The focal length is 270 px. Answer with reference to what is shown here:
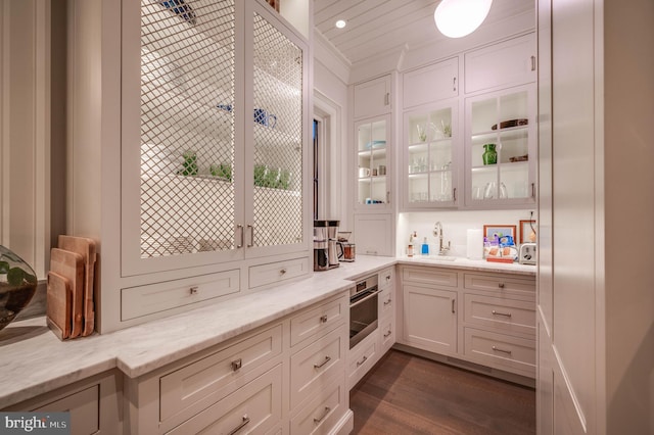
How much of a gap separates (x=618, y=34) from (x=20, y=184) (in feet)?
5.66

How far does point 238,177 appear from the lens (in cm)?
138

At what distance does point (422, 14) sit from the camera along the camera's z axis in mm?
2352

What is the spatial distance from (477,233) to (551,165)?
2089 millimetres

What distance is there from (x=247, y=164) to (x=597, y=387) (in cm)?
141

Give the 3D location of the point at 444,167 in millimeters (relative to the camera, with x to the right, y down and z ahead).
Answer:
(1200, -508, 2764)

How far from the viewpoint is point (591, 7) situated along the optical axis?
0.42 metres

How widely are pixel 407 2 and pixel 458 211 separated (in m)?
1.92

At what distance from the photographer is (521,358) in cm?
214

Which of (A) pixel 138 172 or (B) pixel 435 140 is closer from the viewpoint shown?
(A) pixel 138 172

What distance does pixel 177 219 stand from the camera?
1.16 m

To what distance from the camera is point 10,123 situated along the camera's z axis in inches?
40.7

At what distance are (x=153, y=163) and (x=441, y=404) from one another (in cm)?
236

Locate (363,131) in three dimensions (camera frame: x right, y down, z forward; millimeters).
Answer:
(425, -1012, 3160)

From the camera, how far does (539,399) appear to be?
1.24 meters

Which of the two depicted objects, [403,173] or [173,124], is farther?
[403,173]

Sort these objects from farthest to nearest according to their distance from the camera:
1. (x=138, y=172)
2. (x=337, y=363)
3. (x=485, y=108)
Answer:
1. (x=485, y=108)
2. (x=337, y=363)
3. (x=138, y=172)

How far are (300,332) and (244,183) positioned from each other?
2.66 ft

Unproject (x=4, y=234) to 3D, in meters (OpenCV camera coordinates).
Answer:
(-1.22, 0.06, 1.02)

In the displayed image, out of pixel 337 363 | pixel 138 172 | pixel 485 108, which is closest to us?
pixel 138 172

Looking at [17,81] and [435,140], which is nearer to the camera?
[17,81]

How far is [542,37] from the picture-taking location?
104 cm

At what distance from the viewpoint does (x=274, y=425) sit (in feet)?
3.84
